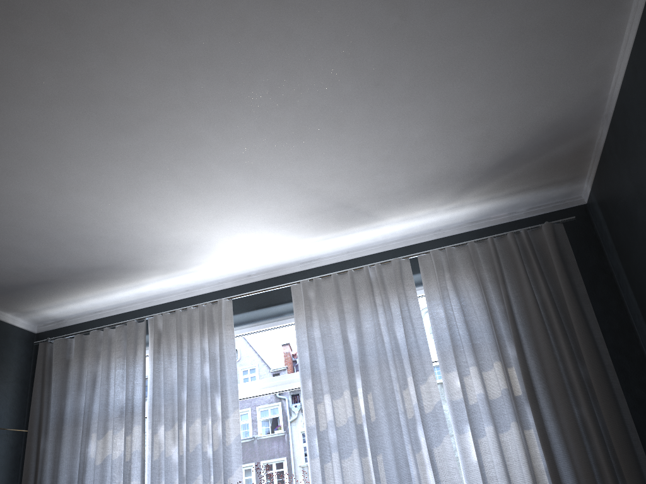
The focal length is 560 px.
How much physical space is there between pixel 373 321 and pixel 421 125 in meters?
1.34

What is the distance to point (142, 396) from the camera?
3.86m

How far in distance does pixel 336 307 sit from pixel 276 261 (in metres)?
0.61

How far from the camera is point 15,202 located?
3012mm

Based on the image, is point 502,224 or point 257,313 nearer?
point 502,224

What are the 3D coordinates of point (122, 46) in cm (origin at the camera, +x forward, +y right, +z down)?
(219, -79, -80)

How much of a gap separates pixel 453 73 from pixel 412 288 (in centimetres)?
152

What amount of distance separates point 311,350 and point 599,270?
189cm

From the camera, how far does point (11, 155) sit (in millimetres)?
2675

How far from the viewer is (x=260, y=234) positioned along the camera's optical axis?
12.0 feet

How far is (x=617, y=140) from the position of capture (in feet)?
9.56

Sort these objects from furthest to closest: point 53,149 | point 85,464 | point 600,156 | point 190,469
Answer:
point 85,464
point 190,469
point 600,156
point 53,149

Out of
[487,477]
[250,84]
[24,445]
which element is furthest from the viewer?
[24,445]

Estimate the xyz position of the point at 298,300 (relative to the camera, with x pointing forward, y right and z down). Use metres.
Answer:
(3.83, -0.17, 0.34)

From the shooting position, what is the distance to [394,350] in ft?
11.3

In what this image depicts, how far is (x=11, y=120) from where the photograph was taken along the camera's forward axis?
2465mm

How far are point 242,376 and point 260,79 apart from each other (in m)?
2.41

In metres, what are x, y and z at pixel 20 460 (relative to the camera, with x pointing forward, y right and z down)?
(4.11, -2.22, 1.55)

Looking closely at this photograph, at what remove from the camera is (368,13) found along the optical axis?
7.19 ft

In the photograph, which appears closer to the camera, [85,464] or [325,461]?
[325,461]

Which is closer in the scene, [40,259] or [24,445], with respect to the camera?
[40,259]

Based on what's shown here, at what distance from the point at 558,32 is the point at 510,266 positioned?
1538 millimetres

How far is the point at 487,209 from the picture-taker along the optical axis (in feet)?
12.3
